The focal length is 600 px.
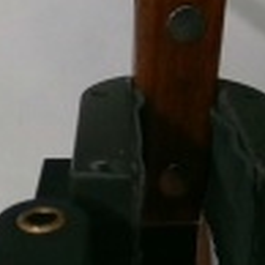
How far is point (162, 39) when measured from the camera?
8.6 centimetres

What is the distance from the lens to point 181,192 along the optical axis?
0.312ft

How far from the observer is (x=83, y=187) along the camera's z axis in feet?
0.24

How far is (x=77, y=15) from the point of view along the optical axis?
22.4 centimetres

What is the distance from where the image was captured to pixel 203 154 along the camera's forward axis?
9.3 centimetres

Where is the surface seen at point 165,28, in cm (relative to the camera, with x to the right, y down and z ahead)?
(0.5, -1.5, 8.5)

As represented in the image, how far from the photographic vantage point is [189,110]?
0.297ft

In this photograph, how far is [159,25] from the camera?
0.09 metres

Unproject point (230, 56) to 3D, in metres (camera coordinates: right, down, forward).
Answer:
(0.035, -0.028, 0.212)

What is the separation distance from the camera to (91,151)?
7.7 centimetres

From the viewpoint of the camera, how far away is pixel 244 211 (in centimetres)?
7.8
